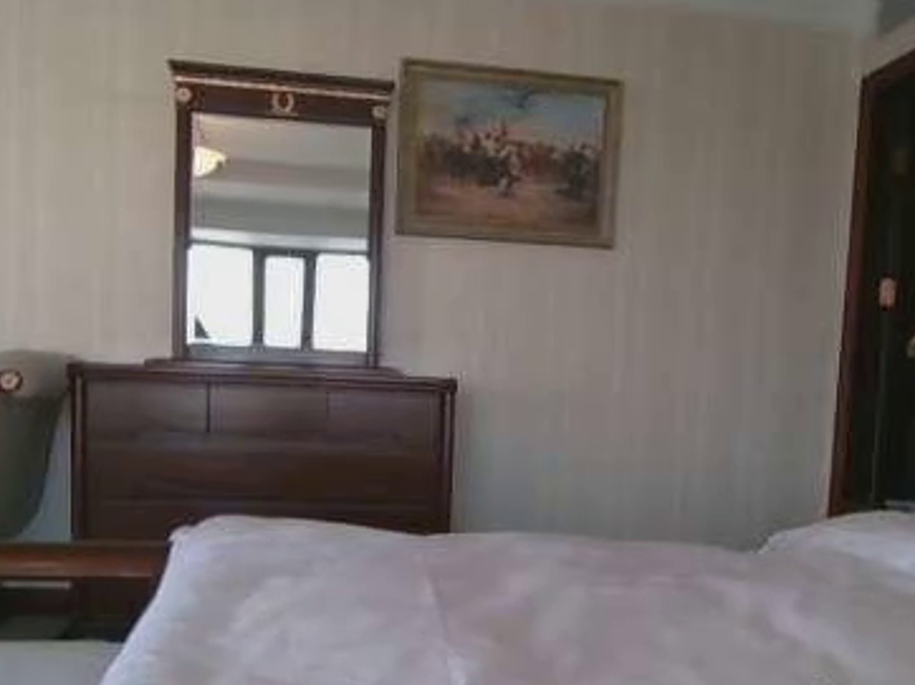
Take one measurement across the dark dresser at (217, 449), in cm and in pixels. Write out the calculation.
Physical size ≈ 111.5 cm
Edges: (74, 449), (451, 449)
Size in the image = 451 − 74 = 377 px
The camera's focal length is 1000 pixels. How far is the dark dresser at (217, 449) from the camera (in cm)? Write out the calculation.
Depth = focal length × physical size / size in the image = 1000 × 111.5 / 377 = 295.8 cm
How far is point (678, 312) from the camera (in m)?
3.74
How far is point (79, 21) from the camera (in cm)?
323.2
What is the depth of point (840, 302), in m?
3.85
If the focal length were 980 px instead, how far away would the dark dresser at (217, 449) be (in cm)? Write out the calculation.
Depth = focal length × physical size / size in the image = 980 × 111.5 / 377 = 289.8 cm
